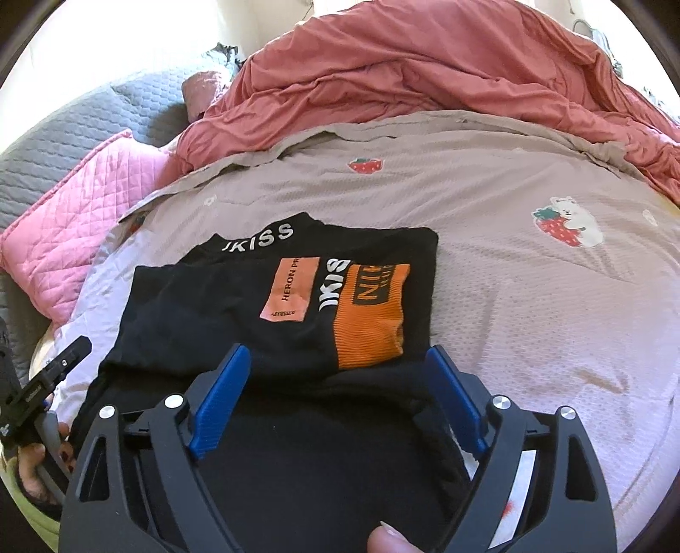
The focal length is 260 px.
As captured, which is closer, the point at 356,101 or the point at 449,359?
the point at 449,359

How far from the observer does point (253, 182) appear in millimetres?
454

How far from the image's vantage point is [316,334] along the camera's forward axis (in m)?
0.181

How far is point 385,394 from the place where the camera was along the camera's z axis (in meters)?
0.147

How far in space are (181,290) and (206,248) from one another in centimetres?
8.7

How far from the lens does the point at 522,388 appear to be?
0.131 meters

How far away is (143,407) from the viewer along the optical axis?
17.3 cm

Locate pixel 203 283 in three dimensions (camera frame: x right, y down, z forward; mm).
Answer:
(-144, 3, 255)

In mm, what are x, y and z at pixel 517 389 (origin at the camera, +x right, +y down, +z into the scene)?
(120, 72, 132)

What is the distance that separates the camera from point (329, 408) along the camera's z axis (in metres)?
0.156

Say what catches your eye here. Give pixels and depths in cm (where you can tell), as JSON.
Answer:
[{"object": "rumpled salmon duvet", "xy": [446, 64]}, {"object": "orange panel", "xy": [370, 323], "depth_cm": 17.7}, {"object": "grey headboard", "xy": [64, 128]}, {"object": "pale strawberry-print sheet", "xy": [531, 298], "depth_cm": 17.2}]

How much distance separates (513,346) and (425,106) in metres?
0.543

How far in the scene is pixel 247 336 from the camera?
0.198 metres

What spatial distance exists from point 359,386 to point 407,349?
4.0cm

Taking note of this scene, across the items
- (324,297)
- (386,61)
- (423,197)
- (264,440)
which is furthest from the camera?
(386,61)

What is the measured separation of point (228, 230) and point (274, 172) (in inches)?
6.55

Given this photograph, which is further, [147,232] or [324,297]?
[147,232]

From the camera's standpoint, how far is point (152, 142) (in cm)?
78.7
